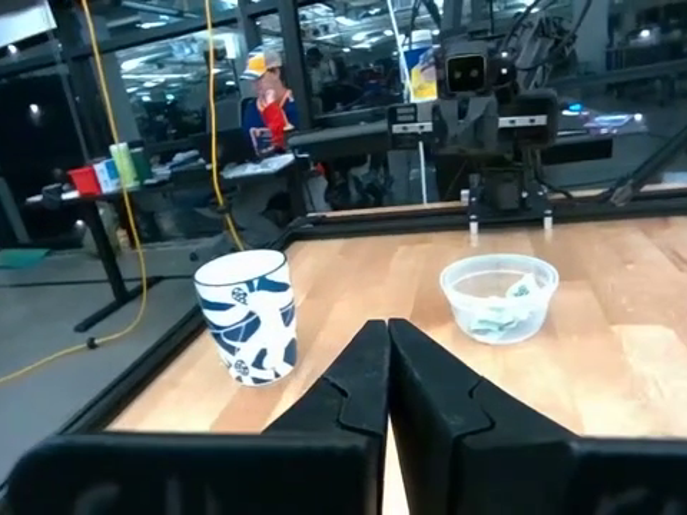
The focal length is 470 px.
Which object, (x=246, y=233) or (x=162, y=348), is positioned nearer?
(x=162, y=348)

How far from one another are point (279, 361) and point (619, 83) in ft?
12.489

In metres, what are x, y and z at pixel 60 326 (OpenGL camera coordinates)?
(-1.787, -0.439, -2.862)

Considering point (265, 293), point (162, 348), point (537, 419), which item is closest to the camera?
point (537, 419)

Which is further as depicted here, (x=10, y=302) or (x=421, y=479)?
(x=10, y=302)

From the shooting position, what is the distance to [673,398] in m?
0.332

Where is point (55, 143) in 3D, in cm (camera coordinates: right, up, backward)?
(-247.0, 97.4, -388.7)

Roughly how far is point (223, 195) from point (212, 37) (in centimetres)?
187.4

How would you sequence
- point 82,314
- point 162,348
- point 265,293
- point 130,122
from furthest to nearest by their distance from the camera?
point 130,122, point 82,314, point 162,348, point 265,293

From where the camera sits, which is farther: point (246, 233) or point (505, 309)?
point (246, 233)

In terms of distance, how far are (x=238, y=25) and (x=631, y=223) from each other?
11.136 feet

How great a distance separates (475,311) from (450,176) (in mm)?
683

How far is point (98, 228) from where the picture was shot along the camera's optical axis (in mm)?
2910

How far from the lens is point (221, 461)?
0.116 feet

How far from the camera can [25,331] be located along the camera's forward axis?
9.515 ft

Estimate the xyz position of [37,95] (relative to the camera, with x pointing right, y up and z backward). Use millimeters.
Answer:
(-2532, 1345, -3755)

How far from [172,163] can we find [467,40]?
2300 millimetres

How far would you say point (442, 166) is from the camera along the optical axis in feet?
3.503

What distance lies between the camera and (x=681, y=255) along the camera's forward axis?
1.784 feet

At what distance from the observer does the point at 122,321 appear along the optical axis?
9.214 feet

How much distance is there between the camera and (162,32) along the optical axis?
3.546m

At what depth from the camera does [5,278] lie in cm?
404.9

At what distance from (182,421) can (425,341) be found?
14.02 inches
